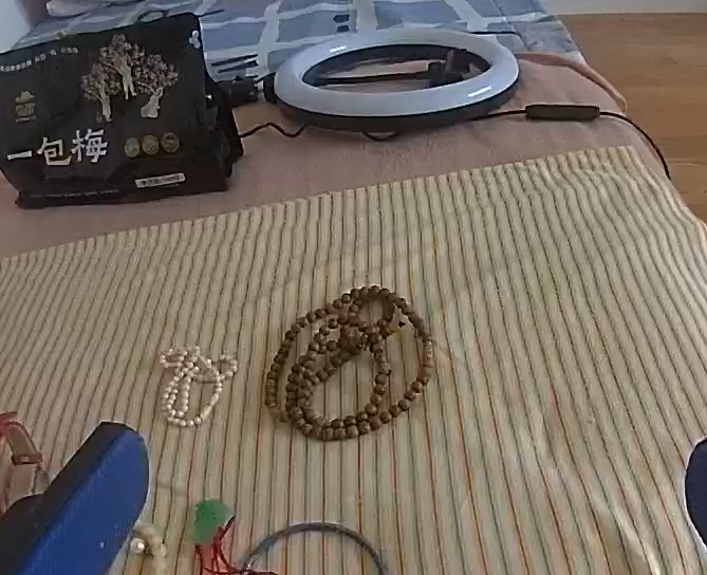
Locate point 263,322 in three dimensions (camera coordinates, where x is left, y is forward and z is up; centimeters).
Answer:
(5.7, 41.4, -2.3)

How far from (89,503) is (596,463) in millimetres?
277

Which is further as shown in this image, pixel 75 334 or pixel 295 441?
pixel 75 334

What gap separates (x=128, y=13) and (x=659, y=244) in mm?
1083

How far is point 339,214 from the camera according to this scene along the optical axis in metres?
0.492

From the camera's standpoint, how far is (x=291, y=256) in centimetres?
46.2

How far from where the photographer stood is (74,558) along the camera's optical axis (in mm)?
85

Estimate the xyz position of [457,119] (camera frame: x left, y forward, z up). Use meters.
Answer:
(-0.093, 0.572, 0.151)

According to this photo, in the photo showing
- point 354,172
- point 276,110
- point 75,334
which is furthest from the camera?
point 276,110

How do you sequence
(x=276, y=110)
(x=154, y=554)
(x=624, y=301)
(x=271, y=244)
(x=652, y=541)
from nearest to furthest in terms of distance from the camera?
(x=652, y=541) < (x=154, y=554) < (x=624, y=301) < (x=271, y=244) < (x=276, y=110)

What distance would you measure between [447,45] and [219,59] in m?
0.332

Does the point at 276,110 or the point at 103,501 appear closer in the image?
the point at 103,501

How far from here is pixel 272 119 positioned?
639mm

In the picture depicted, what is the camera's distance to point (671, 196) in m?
0.457

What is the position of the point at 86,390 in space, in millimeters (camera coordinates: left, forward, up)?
(171, 390, -67)

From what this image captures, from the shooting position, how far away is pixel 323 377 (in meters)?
0.375

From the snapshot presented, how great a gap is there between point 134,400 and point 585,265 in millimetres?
299

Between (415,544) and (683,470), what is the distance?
13.9 cm

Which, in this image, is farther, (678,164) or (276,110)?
(678,164)

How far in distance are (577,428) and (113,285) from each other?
33.8 centimetres

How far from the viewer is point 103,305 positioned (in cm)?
45.2

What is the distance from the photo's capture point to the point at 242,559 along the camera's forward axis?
29.7 centimetres

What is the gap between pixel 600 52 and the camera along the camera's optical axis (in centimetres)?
145.9
